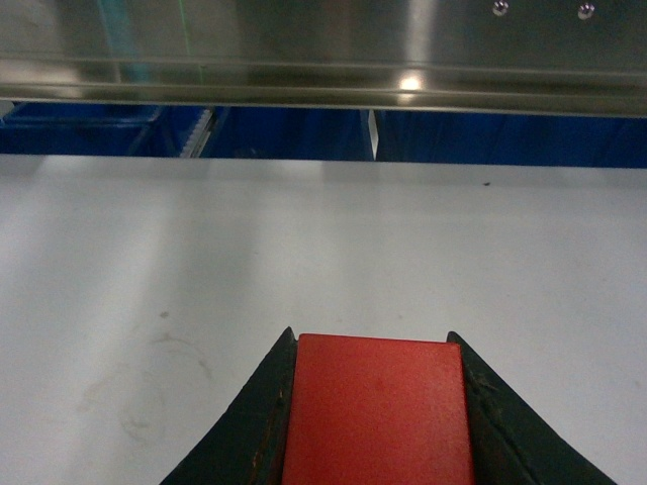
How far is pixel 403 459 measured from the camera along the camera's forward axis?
0.072 metres

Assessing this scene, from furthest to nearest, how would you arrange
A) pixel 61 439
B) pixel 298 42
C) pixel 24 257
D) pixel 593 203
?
pixel 593 203, pixel 24 257, pixel 298 42, pixel 61 439

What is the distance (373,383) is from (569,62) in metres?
0.310

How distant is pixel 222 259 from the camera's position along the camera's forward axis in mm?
325

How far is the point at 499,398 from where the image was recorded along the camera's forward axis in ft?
0.244

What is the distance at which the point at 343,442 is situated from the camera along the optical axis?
0.074m

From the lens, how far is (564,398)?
0.264m

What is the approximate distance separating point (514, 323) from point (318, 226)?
17.1 cm

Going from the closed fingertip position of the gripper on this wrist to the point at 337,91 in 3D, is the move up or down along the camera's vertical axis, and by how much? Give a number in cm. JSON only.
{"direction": "up", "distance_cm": 14.6}

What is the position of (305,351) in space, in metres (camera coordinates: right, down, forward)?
(-0.006, 0.020, 0.084)

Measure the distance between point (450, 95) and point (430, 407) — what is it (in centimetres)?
28.8

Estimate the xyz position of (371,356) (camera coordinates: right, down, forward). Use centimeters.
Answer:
(0.8, 2.1, 8.3)

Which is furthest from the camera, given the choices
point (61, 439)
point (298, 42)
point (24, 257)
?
point (24, 257)

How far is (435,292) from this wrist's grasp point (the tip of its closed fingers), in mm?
223

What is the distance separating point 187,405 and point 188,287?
91mm

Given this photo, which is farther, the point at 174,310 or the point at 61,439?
the point at 174,310

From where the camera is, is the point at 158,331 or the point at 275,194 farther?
the point at 275,194

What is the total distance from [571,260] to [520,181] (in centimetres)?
9.7

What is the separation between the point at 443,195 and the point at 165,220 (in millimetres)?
251

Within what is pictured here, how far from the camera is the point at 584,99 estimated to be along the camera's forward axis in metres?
0.316

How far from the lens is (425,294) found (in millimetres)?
312

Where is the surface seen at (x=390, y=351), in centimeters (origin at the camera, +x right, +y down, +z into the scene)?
(1.2, 2.0, 8.4)

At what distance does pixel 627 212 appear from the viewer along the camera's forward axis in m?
0.377

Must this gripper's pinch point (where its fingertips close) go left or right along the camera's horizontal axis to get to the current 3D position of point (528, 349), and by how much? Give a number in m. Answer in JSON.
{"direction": "right", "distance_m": 0.127}

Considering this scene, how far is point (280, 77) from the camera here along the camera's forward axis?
0.299 meters

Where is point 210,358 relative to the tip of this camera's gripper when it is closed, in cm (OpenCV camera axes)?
(-9.2, 4.8, 17.1)
